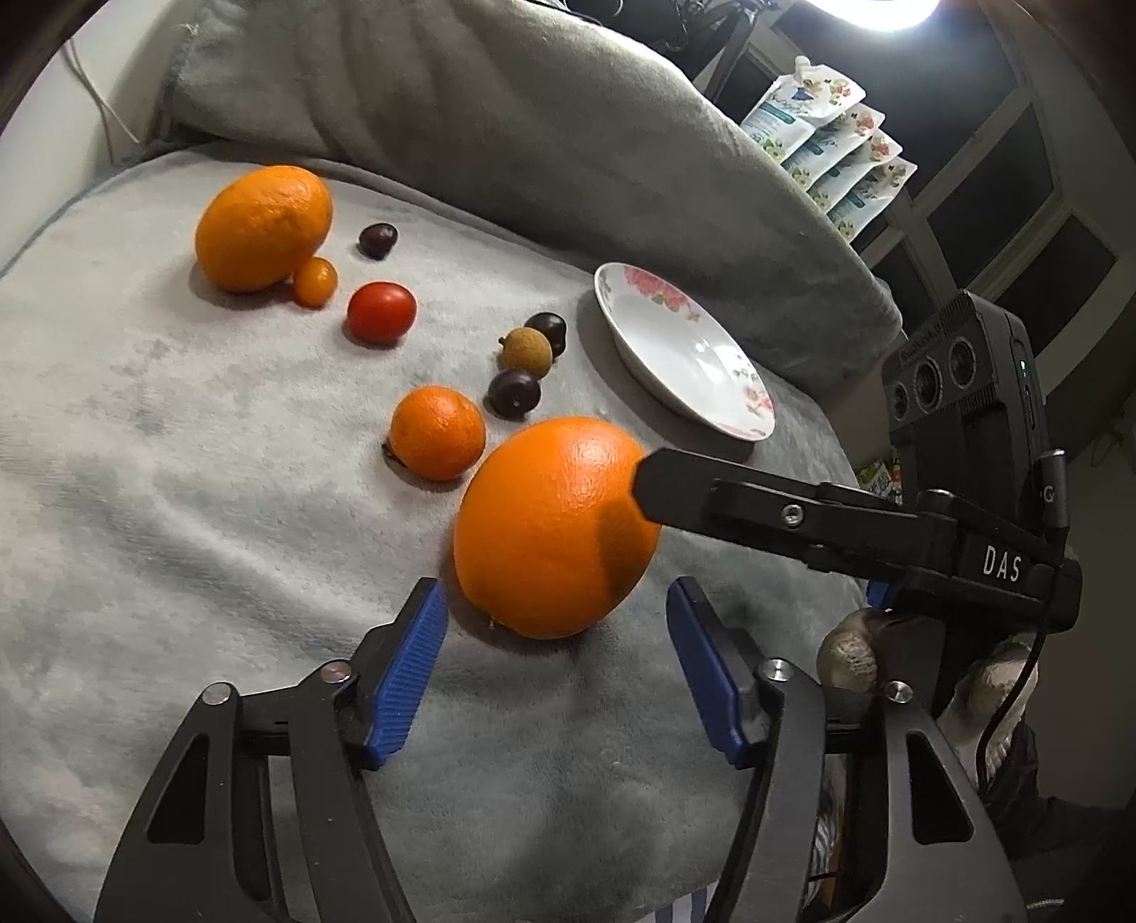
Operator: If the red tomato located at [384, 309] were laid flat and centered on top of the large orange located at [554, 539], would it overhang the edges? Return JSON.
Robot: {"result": "no"}
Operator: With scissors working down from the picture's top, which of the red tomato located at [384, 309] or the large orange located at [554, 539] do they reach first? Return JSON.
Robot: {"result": "the red tomato"}
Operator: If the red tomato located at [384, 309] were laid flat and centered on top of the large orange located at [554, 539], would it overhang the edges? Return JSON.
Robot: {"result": "no"}
